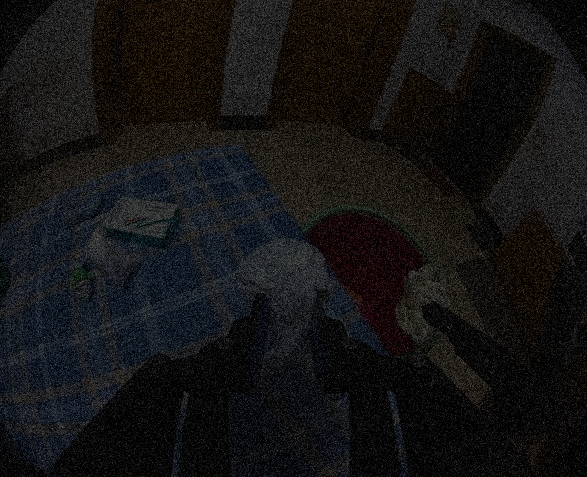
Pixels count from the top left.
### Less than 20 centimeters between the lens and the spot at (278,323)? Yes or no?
Yes

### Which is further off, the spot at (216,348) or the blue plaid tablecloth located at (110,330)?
That's the blue plaid tablecloth located at (110,330).

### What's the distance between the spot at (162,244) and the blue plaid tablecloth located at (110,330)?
About 10.3 centimeters, straight-line.

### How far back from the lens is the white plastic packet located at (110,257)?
Roughly 16.0 centimeters.

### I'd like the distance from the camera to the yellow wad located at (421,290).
The camera is 20.0 centimeters from the yellow wad located at (421,290).

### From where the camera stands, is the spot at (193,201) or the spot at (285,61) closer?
The spot at (193,201), I think.

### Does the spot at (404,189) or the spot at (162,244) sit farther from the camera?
Probably the spot at (404,189).

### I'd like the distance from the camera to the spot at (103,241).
Approximately 16.8 centimeters.

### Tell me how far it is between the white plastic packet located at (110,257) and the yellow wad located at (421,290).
30.6 centimeters or so.

